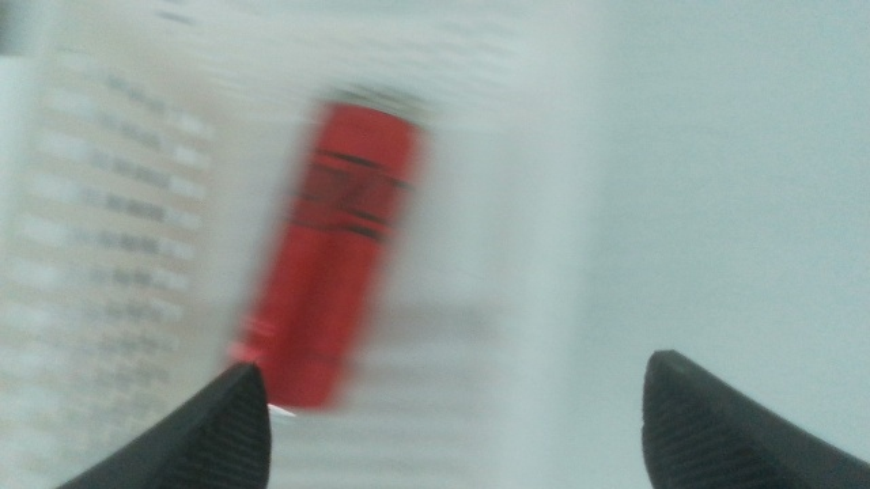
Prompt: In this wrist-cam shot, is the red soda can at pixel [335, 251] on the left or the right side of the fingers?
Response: left

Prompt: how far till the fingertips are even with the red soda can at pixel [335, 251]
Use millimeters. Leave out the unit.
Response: 151

